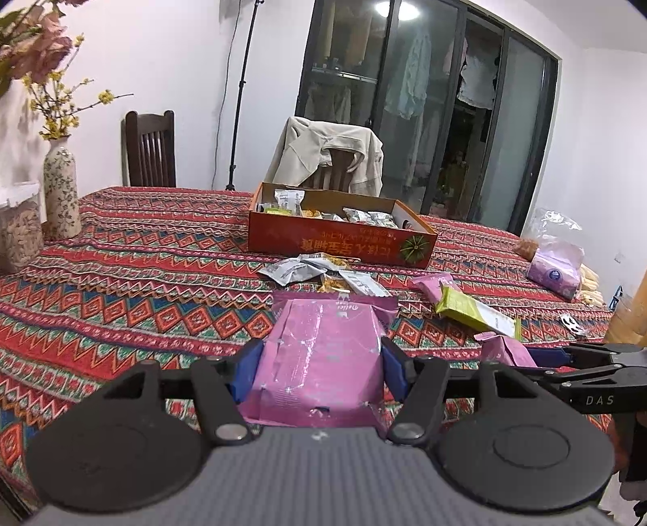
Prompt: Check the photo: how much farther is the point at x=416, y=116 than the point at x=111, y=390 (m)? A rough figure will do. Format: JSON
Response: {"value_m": 2.31}

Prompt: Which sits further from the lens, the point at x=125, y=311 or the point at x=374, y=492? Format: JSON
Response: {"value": "point at x=125, y=311"}

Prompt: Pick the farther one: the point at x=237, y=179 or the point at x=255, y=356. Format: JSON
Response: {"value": "point at x=237, y=179"}

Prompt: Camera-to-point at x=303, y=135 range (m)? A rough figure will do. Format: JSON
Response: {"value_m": 1.33}

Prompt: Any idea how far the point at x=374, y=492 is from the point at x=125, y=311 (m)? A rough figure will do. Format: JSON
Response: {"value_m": 0.35}

